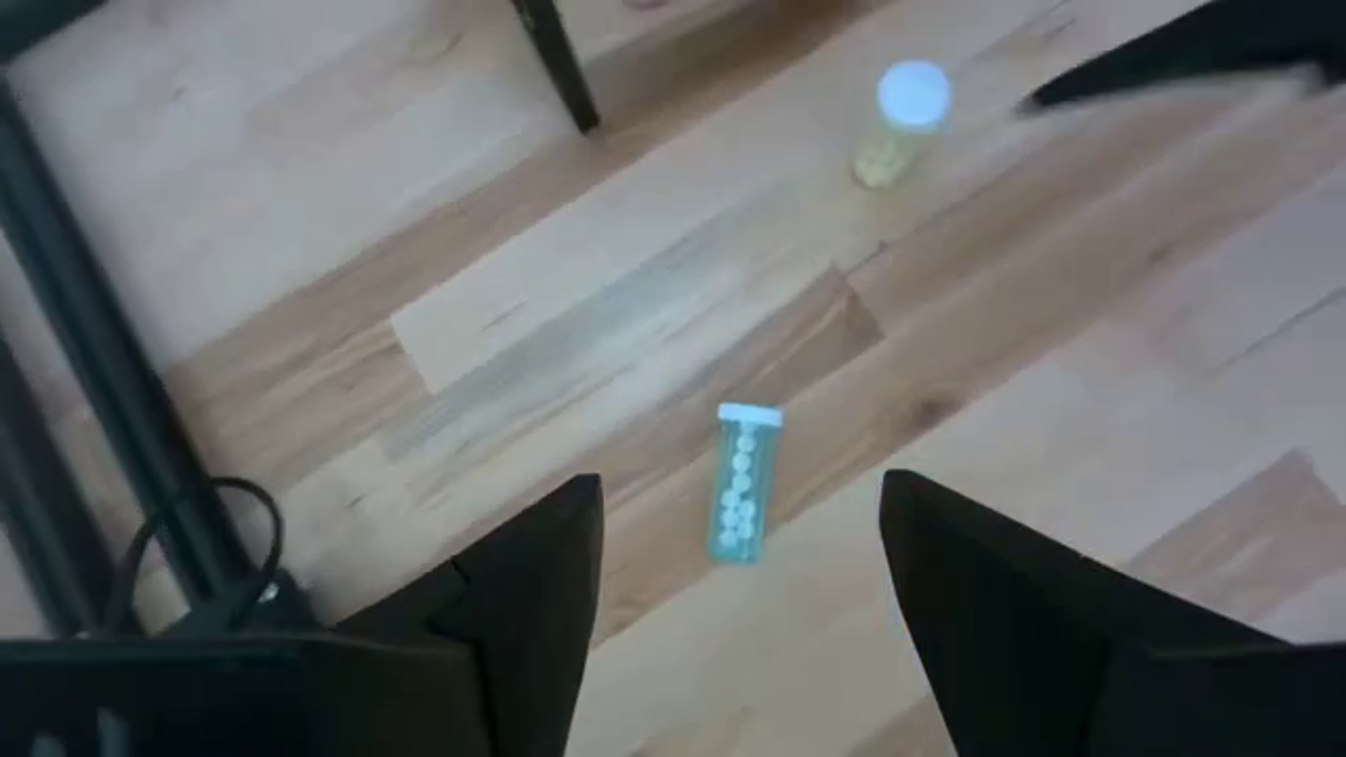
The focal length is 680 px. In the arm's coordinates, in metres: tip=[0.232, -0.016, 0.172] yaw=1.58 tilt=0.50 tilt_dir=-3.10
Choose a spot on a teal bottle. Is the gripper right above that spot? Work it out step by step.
Teal bottle: at (741, 482)
Spot straight below the gripper: (714, 496)
Error right in the picture ≈ 0.011 m
Error up in the picture ≈ 0.006 m
Picture right, in the arm's axes = (cos(yaw), sin(yaw)) = (cos(1.58), sin(1.58)) = (-0.009, 1.000)
Picture up, in the arm's axes = (-sin(yaw), cos(yaw)) = (-1.000, -0.009)
Move = error right · picture right + error up · picture up = 0.011 · (-0.009, 1.000) + 0.006 · (-1.000, -0.009) = (-0.006, 0.011) m
Goal = tip + move = (0.232, -0.016) + (-0.006, 0.011) = (0.226, -0.005) m
Distance to move = √((-0.006)² + 0.011²) = 0.013 m
Lined up (within 0.02 m)? 0.013 < 0.02, so yes
